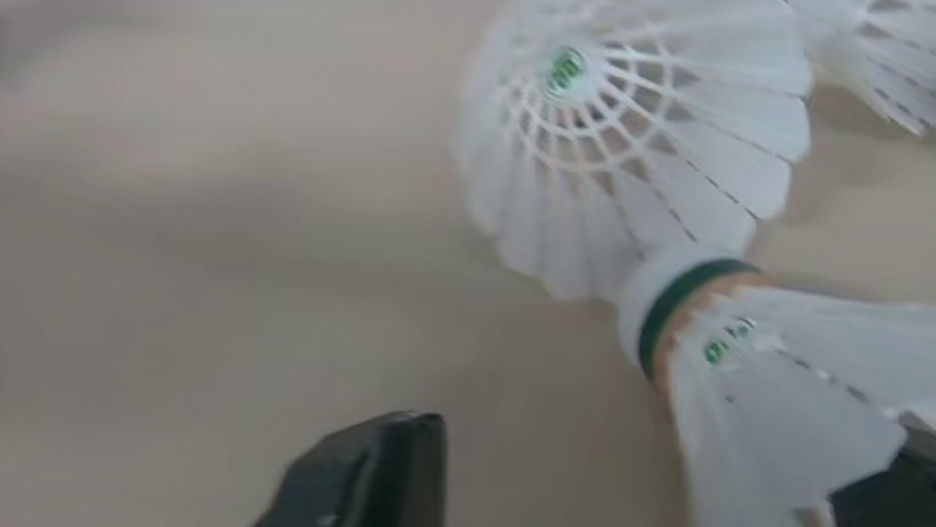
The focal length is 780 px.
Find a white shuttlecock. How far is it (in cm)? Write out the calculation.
Location: (636, 123)
Edges: (462, 174), (802, 52)
Apparent span = sqrt((802 - 462)**2 + (174 - 52)**2) = 361 px
True span ~ 7.5 cm
Distance from the camera = focal length * true span / apparent span = 780 * 7.5 / 361 = 16.2 cm
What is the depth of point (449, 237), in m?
0.179
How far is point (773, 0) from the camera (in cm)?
15.0
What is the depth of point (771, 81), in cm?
15.3
